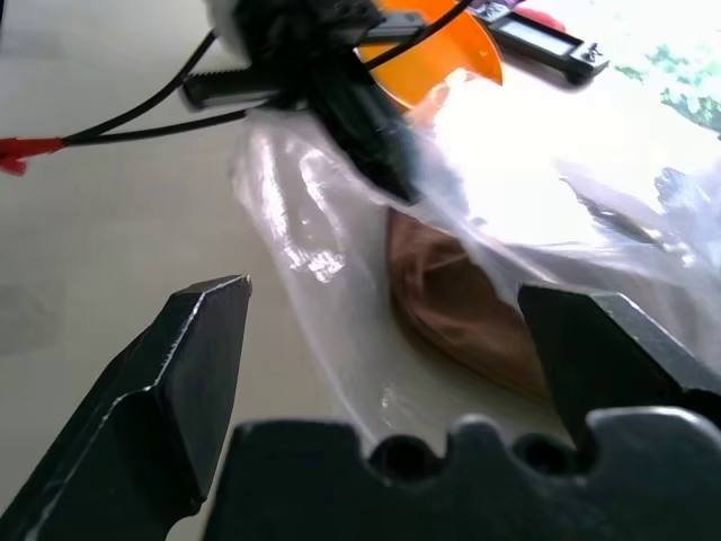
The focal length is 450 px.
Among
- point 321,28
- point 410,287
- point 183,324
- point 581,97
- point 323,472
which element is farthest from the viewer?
point 581,97

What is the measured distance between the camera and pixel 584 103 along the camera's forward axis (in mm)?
509

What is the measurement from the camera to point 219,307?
8.2cm

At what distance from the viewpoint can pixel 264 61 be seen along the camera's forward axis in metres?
0.194

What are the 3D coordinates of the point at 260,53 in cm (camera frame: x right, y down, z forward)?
(-4.1, -9.3, 19.1)

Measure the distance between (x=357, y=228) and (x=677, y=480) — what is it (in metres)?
0.229

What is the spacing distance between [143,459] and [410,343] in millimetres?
192

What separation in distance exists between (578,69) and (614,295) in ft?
1.870

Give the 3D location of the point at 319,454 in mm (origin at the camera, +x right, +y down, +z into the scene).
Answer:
(-4, 20, 48)

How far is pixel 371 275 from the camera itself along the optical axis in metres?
0.259

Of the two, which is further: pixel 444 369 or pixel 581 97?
pixel 581 97

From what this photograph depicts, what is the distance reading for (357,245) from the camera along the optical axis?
0.868 ft

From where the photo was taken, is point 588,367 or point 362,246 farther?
point 362,246

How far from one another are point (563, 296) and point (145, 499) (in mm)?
77

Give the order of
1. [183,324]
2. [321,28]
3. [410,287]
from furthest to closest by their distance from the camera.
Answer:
[410,287], [321,28], [183,324]

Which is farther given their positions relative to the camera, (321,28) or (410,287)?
(410,287)

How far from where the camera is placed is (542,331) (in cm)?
9.3

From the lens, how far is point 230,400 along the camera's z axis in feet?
0.281

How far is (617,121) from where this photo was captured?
1.587 ft

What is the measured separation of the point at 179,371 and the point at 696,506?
62mm

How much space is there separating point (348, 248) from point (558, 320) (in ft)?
0.599

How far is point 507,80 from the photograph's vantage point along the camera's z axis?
1.664ft

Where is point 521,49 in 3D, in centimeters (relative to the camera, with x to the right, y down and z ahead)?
(21.0, -27.7, 55.3)
